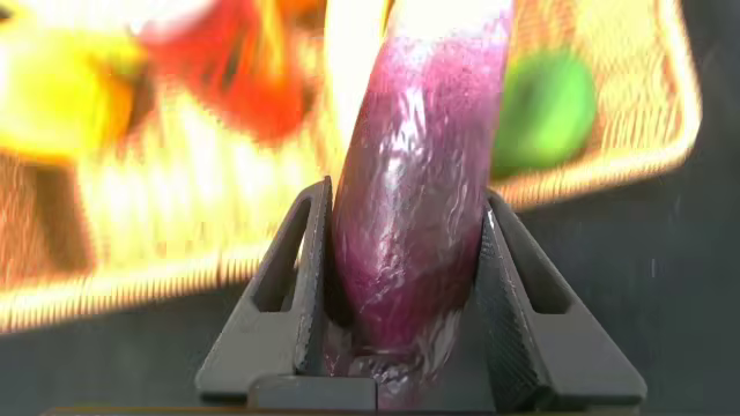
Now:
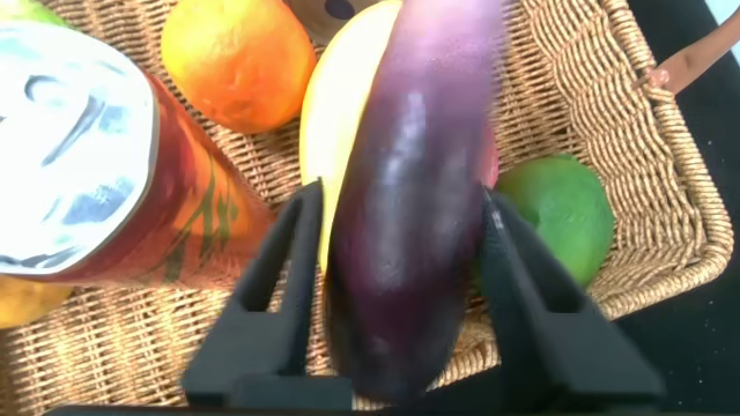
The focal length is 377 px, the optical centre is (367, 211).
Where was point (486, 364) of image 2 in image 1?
hidden
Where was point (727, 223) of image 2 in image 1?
[699, 115]
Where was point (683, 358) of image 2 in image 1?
[644, 249]
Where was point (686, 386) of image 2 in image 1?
[641, 271]
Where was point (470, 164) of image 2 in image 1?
moved
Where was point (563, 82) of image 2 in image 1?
out of view
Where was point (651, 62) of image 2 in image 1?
out of view
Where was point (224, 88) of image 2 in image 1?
out of view
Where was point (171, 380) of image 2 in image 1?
[204, 223]
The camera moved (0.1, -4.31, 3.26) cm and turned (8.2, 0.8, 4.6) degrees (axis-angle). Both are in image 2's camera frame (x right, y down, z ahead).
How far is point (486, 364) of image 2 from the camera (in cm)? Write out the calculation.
Same point in image 1: hidden, so can't triangulate
Depth ≈ 15.9 cm
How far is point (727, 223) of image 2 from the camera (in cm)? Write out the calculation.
Same point in image 1: (699, 115)
Lens distortion: small
Without the rotation = (699, 115) rotated by (-8.2, -0.8, -4.6) degrees = (674, 147)
Parallax in y = 147 - 223 = -76 px
Pixels from centre = 147 - 211 = -64 px
Depth = (focal length · move down - pixels from centre · move ahead) / parallax = (377 · (-4.31) - (-64) · 3.26) / (-76) = (-1624.87 - (-208.64)) / (-76) = -1416.23 / (-76) = 18.6 cm
